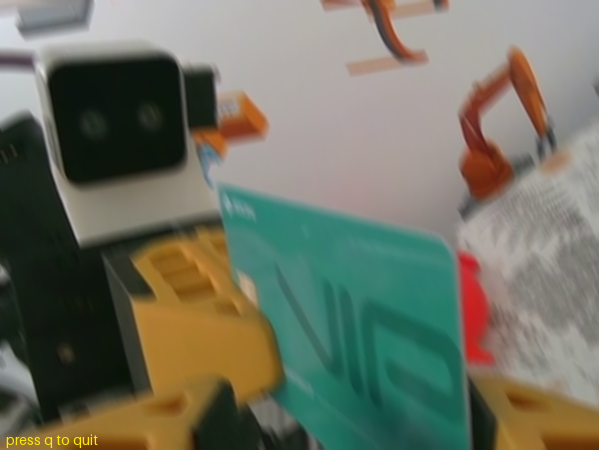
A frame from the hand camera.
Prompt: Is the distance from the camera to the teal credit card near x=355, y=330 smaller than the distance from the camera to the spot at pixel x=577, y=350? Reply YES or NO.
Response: YES

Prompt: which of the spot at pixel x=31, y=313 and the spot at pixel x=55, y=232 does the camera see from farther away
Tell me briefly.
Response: Looks like the spot at pixel x=55, y=232.

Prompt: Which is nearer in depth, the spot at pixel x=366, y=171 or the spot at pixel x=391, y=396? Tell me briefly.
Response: The closer one is the spot at pixel x=391, y=396.

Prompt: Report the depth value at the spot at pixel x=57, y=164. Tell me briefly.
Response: 178 mm from the camera.

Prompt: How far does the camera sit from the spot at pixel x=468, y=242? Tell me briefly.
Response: I'd estimate 632 mm.

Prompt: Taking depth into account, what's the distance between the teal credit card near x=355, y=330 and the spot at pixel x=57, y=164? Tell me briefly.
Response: ~126 mm

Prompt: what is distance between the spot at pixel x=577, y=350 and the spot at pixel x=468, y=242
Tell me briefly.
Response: It's about 229 mm.

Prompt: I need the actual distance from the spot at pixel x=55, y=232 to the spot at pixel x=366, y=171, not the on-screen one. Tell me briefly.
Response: The distance is about 520 mm.

